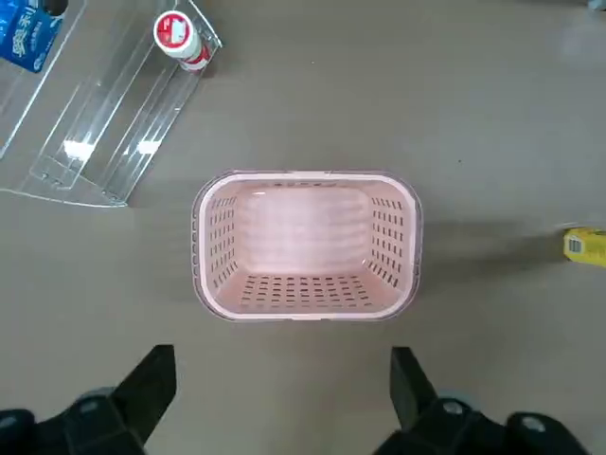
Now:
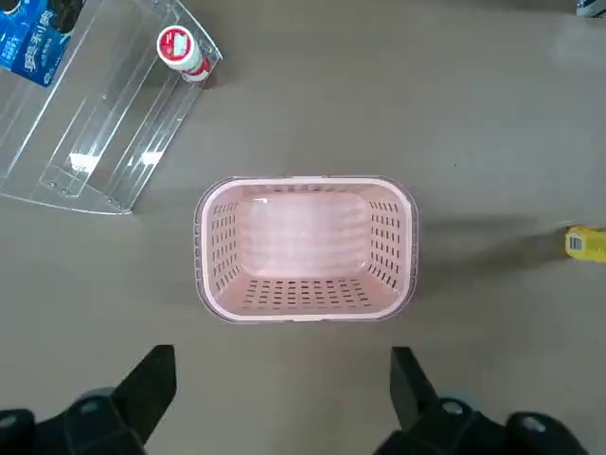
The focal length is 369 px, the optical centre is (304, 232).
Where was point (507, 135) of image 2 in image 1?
[513, 131]
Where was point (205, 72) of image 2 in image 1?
[204, 60]
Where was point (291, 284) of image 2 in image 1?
[289, 281]
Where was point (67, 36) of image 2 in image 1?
[59, 19]
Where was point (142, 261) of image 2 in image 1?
[137, 255]
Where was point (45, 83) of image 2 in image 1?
[36, 69]
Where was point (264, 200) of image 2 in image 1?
[264, 194]
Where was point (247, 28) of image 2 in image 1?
[248, 16]
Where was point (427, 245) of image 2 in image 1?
[429, 243]
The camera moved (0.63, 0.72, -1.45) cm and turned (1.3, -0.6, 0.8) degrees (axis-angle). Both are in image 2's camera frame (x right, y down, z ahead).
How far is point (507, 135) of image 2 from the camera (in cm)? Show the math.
In image 1: (513, 131)
Lens distortion: small
Corrected for the turn = (513, 131) rotated by (-1.3, 0.6, -0.8) degrees = (515, 136)
Shift in x = 515 − 507 = 8 px, too small to triangulate
Estimated depth ≈ 66.0 cm
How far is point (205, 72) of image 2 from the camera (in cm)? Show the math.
In image 1: (204, 60)
Lens distortion: small
Corrected for the turn = (204, 60) rotated by (-1.3, 0.6, -0.8) degrees = (207, 72)
Shift in x = 207 − 205 = 2 px, too small to triangulate
Estimated depth ≈ 58.4 cm
